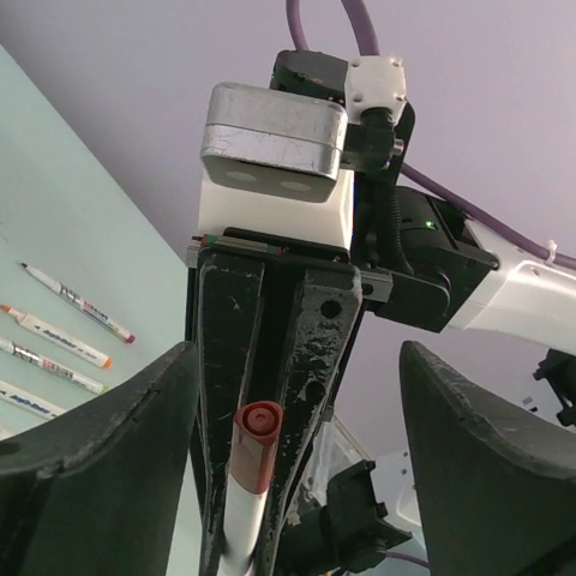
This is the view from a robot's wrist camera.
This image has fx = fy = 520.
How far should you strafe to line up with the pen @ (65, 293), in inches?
9.3 in to the left
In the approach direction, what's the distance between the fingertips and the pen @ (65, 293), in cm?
24.1 cm
